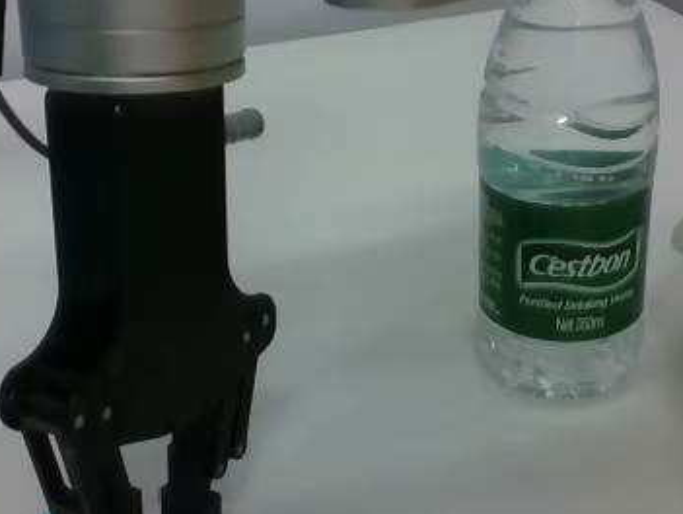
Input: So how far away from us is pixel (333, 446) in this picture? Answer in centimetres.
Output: Roughly 41.2 centimetres from the viewpoint.
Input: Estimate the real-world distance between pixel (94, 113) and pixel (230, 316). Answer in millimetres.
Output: Estimated: 74 millimetres.
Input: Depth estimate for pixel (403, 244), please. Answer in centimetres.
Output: Pixel (403, 244) sits about 54.0 centimetres away.
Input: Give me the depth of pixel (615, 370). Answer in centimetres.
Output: I'd say 42.2 centimetres.
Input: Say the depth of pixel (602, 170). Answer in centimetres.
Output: 38.2 centimetres.
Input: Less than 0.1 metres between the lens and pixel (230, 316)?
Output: no
